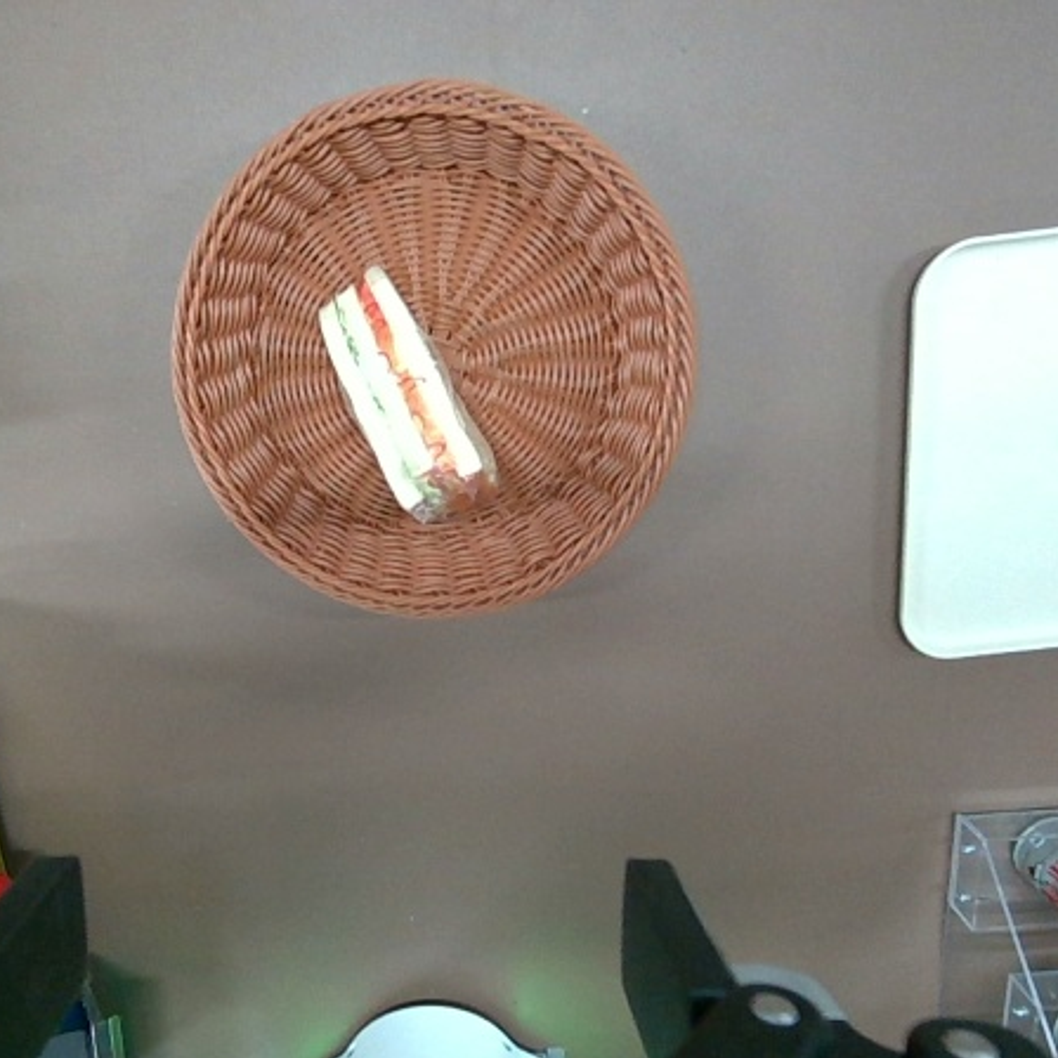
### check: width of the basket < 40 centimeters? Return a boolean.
true

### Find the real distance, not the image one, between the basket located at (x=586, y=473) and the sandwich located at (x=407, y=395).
13.4 centimeters

